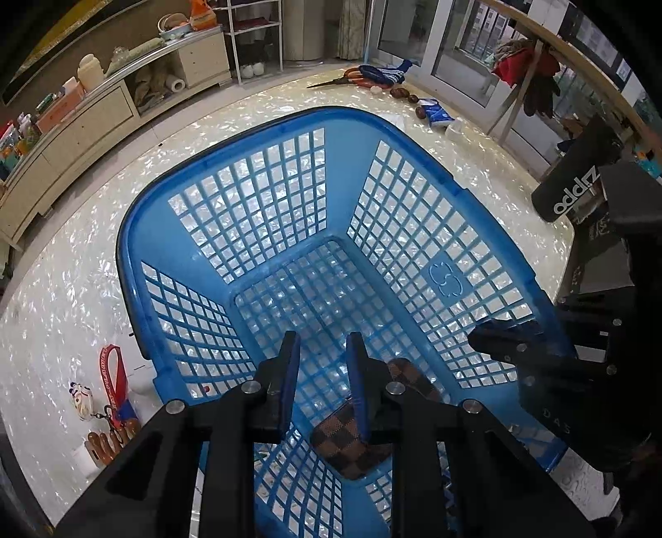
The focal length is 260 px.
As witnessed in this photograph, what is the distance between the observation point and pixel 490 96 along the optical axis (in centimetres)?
105.2

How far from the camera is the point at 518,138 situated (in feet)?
3.504

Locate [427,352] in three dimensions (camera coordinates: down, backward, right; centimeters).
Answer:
(7.2, -21.7, 9.5)

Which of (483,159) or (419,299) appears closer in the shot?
(419,299)

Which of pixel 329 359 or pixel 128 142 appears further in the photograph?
pixel 128 142

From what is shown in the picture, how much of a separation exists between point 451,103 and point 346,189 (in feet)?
5.742

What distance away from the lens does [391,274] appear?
8.77 inches

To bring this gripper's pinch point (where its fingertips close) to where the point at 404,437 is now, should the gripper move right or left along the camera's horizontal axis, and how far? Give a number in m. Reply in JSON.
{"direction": "right", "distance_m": 0.021}

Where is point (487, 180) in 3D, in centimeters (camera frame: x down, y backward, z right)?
(-15.8, -33.8, 26.7)

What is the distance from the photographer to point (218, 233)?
0.575ft

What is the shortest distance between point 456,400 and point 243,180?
0.257 m

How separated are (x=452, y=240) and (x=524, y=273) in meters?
0.052

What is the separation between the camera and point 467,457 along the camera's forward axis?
0.049 metres

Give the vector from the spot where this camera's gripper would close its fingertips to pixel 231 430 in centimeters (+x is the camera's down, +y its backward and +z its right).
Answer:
(0.8, 7.3, -2.6)

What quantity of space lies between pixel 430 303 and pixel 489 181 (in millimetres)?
298

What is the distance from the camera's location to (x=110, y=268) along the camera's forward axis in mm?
242

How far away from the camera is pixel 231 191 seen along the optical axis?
0.506 feet

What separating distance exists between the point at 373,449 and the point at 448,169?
1.245ft

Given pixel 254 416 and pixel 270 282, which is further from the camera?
pixel 270 282

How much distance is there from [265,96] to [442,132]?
0.336 meters

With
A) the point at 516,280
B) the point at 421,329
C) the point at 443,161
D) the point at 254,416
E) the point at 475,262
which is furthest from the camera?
the point at 443,161

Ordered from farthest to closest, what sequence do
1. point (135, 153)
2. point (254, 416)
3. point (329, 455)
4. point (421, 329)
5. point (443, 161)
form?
point (135, 153)
point (443, 161)
point (421, 329)
point (329, 455)
point (254, 416)

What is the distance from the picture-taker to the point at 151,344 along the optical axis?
0.282ft

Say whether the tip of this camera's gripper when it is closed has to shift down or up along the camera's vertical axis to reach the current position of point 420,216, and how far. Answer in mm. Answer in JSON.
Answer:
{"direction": "up", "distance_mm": 76}

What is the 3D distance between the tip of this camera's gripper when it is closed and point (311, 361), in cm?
9.8

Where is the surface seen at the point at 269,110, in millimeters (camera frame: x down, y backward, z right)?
(-283, -362, -98)

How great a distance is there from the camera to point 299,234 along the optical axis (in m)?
0.242
